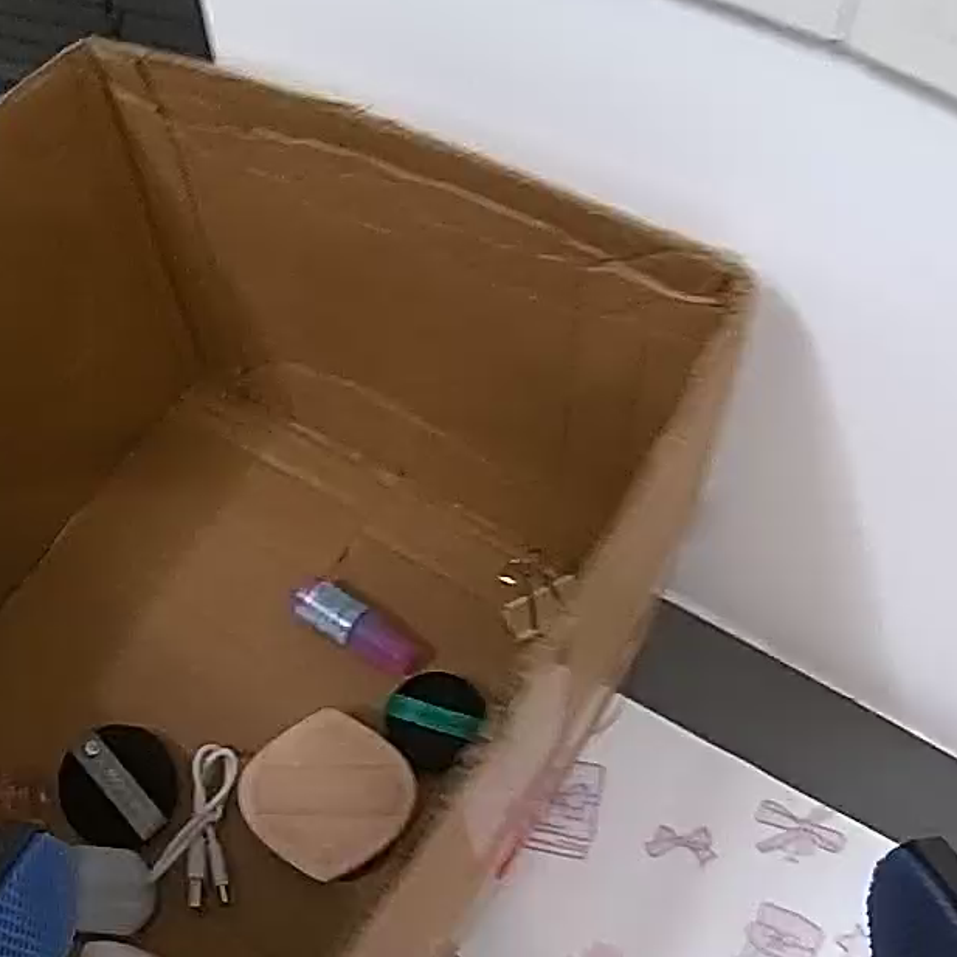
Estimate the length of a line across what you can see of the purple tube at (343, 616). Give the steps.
Actual size ~ 6.0 cm
Edge pixels: (298, 590), (418, 661)
Size in pixels = sqrt((418 - 298)**2 + (661 - 590)**2) = 139 px
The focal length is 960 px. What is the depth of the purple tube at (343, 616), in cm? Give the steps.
Depth = focal length * actual size / size in pixels = 960 * 6.0 / 139 = 41.4 cm
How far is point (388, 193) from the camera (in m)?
0.30
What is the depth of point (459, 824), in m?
0.19
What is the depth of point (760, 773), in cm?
38.7
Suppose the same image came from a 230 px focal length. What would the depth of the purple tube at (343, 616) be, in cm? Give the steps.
Depth = focal length * actual size / size in pixels = 230 * 6.0 / 139 = 9.9 cm
